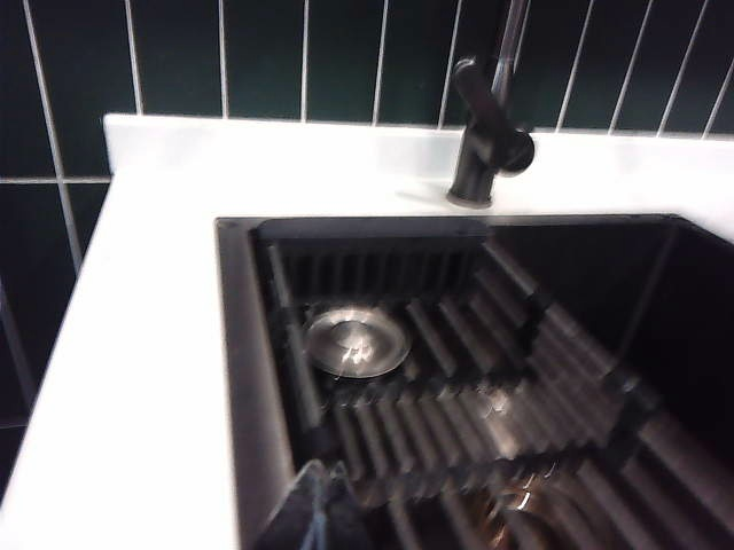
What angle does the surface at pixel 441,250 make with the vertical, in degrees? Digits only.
3
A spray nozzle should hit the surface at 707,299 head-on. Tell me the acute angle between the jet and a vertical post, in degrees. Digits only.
87
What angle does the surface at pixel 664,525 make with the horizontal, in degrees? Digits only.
62
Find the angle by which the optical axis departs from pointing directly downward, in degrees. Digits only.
61
